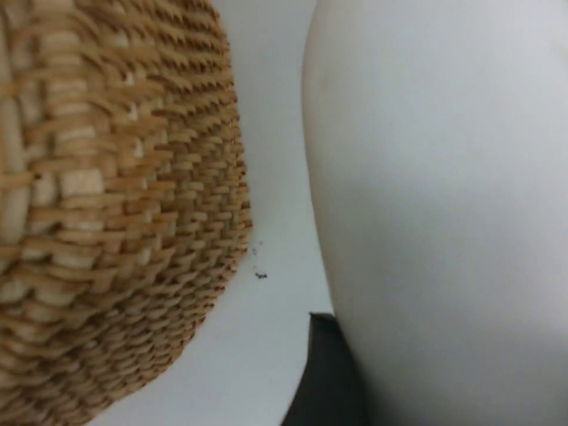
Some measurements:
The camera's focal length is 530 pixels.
the spot at column 200, row 243 minus the spot at column 519, row 333 depth: 54 millimetres.
the spot at column 247, row 352 depth (from camera): 186 millimetres.
sensor-to-spot at column 557, row 300 distance: 81 millimetres.
